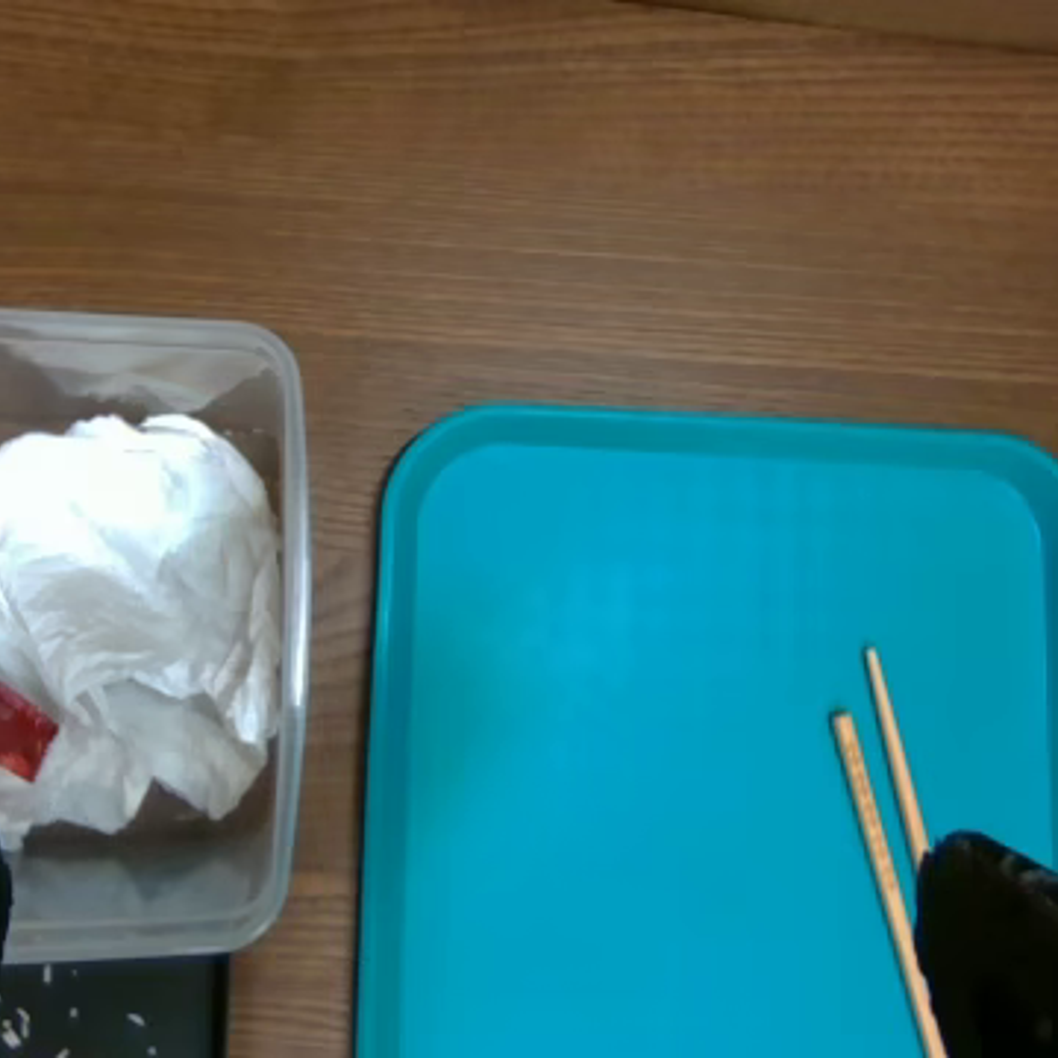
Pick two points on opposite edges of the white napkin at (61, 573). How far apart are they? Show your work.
Real size: about 13.9 cm
Edge pixels: (61, 436), (61, 821)
Size in pixels = 821 - 436 = 385 px
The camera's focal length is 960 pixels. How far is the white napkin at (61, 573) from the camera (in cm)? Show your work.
Depth = focal length * real size / size in pixels = 960 * 13.9 / 385 = 34.7 cm
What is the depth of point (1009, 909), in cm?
8.1
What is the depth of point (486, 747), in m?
0.38
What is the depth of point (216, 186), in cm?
39.5
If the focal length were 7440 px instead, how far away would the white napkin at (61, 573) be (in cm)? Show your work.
Depth = focal length * real size / size in pixels = 7440 * 13.9 / 385 = 268.6 cm
